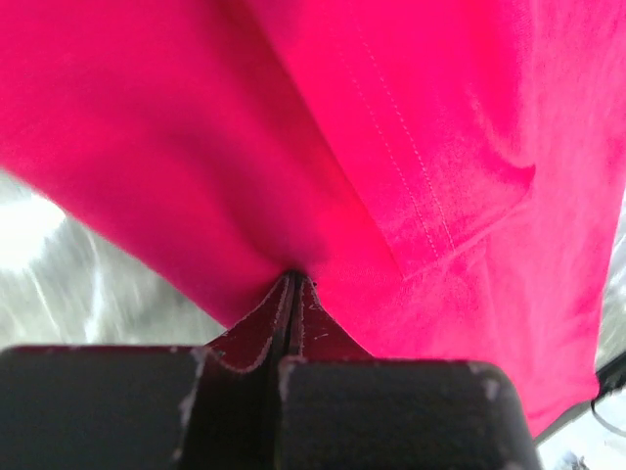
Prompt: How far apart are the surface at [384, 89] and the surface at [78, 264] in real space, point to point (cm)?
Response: around 11.0 centimetres

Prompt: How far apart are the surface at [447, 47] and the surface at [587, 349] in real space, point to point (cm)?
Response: around 35.6 centimetres

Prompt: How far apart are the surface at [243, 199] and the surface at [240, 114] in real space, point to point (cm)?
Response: around 2.7 centimetres

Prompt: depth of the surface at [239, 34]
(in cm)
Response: around 9.7 centimetres

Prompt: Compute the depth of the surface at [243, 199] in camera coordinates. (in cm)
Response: around 12.2 centimetres

